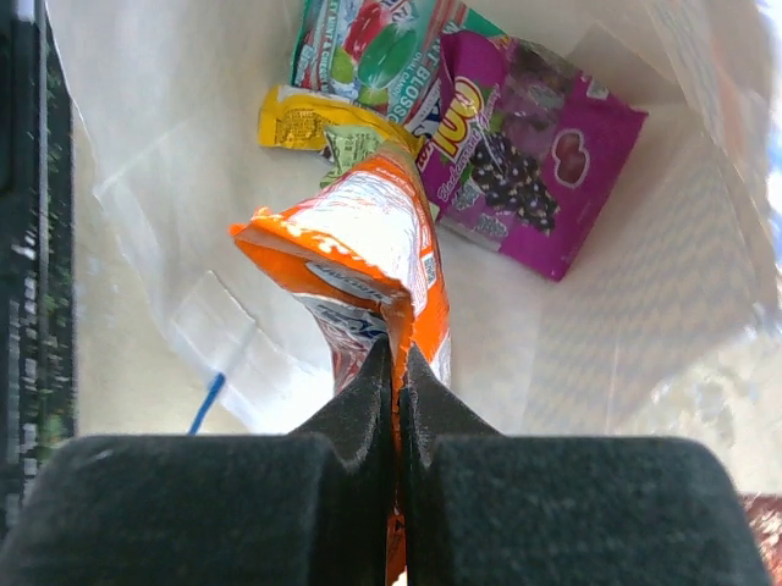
With x increasing to the right across the image, is the x-coordinate of the orange-yellow packet located at x=354, y=250 greater than that of the purple packet located at x=522, y=161? Answer: No.
If the image is covered over from the bottom upward, is the orange-yellow packet located at x=354, y=250 hidden before the small yellow packet located at x=297, y=115? Answer: Yes.
If the orange-yellow packet located at x=354, y=250 and the purple packet located at x=522, y=161 were both pushed rightward across the camera's view, which of the purple packet located at x=522, y=161 or the orange-yellow packet located at x=354, y=250 would be in the lead? Answer: The purple packet.
A shout from the camera bounces off each object. Which of the orange-yellow packet located at x=354, y=250 or the small yellow packet located at x=297, y=115 sends its echo back quicker? Answer: The orange-yellow packet.
In pixel coordinates with the origin at the top-left and y increasing downward, which has the larger y value: the orange-yellow packet located at x=354, y=250 or the small yellow packet located at x=297, y=115? Answer: The orange-yellow packet.
